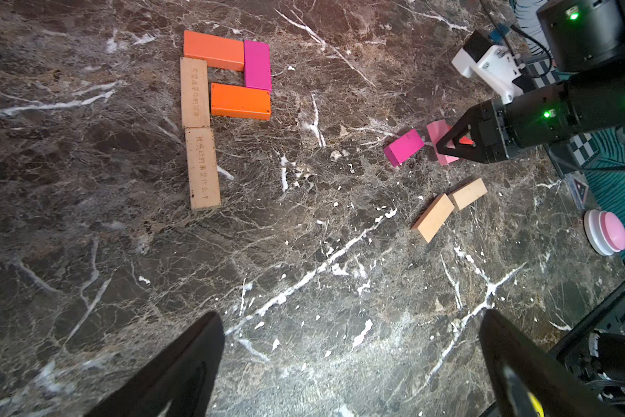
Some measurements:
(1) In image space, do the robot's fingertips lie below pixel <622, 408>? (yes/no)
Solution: No.
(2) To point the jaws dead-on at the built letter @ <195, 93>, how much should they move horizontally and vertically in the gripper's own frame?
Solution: Left by 15.6 cm, up by 3.5 cm.
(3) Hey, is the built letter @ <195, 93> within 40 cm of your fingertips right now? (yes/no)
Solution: Yes.
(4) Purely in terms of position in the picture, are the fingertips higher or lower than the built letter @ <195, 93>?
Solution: Lower.
